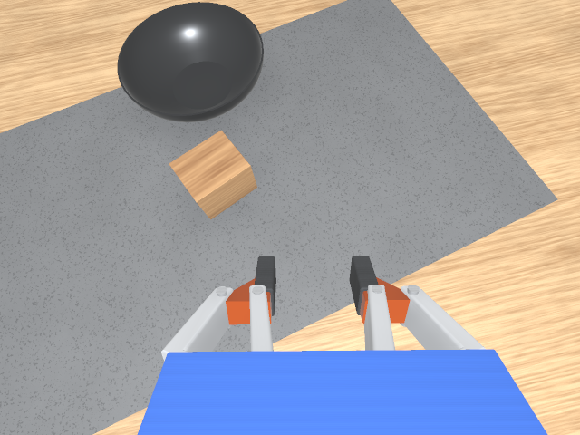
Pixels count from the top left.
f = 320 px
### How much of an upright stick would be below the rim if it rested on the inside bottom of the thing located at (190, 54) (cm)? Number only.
3.9

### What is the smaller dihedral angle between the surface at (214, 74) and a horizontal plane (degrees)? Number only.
0

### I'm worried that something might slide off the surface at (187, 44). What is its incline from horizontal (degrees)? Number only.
34

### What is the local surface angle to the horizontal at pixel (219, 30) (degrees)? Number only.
46

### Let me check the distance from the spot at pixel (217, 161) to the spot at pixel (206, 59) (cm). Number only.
15.7

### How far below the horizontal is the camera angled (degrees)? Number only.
70

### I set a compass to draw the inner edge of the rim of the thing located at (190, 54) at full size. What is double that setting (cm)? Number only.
13.5

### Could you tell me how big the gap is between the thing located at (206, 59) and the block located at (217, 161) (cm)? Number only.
2.3

